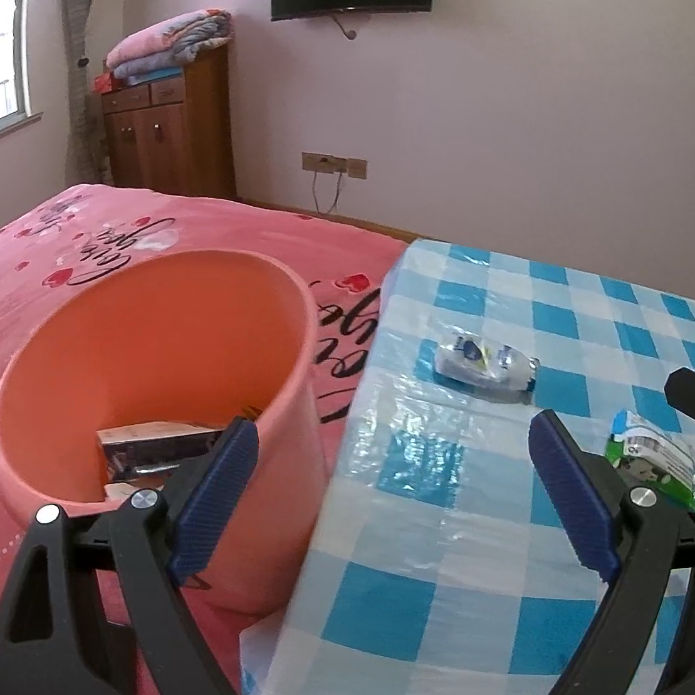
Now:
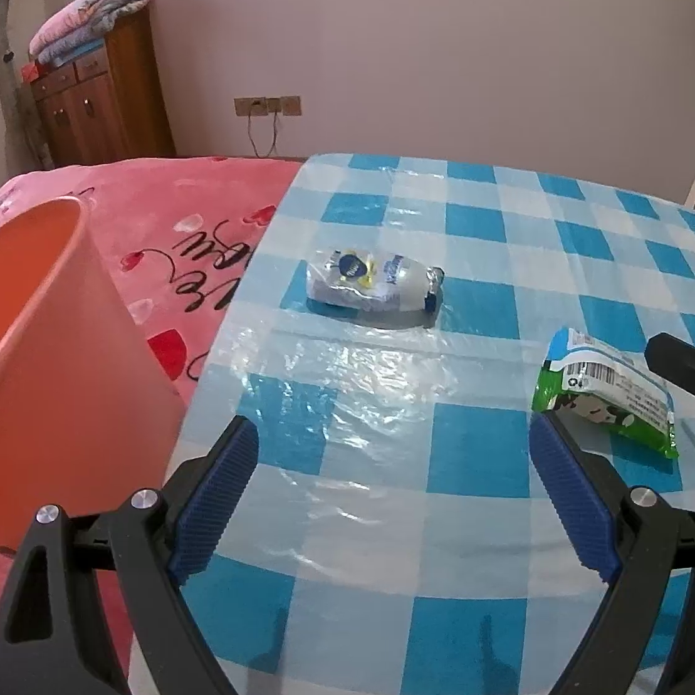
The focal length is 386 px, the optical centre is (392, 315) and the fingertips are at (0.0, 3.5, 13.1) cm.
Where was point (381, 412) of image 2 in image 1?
[496, 465]
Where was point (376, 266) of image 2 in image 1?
[490, 353]
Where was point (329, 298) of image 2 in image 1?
[455, 375]
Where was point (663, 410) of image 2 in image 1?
[690, 473]
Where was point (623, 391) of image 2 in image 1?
[664, 458]
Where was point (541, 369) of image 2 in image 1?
[607, 440]
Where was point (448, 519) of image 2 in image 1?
[545, 543]
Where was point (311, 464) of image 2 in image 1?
[447, 500]
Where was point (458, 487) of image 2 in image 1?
[552, 521]
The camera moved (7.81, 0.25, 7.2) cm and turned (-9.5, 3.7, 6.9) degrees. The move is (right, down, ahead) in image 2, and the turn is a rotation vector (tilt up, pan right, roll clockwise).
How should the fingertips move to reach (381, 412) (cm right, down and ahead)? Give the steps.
Same point in image 1: (496, 465)
Lens distortion: too large to triangulate
Depth by eye ~ 21.8 cm
Right of the camera = (x - centre x) * depth / focal length = (381 - 392) * 21.8 / 386 = -0.6 cm
Down from the camera = (y - centre y) * depth / focal length = (412 - 315) * 21.8 / 386 = 5.5 cm
Offset = (right, down, depth) - fingertips = (-0.6, 5.5, 21.8) - (0.0, 3.5, 13.1) = (-0.6, 2.0, 8.7) cm
Would closing now pinch that exact spot? no
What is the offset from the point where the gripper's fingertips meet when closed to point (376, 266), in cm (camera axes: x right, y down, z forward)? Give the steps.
Same point in image 1: (490, 353)
Lens distortion: small
Without the rotation = (490, 353) rotated by (9.5, -3.7, -6.9) degrees = (464, 278)
Parallax in x = 464 - 376 = 88 px
Pixels from centre = 464 - 392 = 72 px
Depth = (focal length * move right - pixels from centre * move ahead) / parallax = (386 * 7.81 - 72 * 7.2) / 88 = (3014.66 - 518.4) / 88 = 2496.26 / 88 = 28.4 cm
Right of the camera = (x - centre x) * depth / focal length = (376 - 392) * 28.4 / 386 = -1.2 cm
Down from the camera = (y - centre y) * depth / focal length = (266 - 315) * 28.4 / 386 = -3.6 cm
Offset = (right, down, depth) - fingertips = (-1.2, -3.6, 28.4) - (0.0, 3.5, 13.1) = (-1.2, -7.1, 15.3) cm
Would closing now pinch that exact spot? no
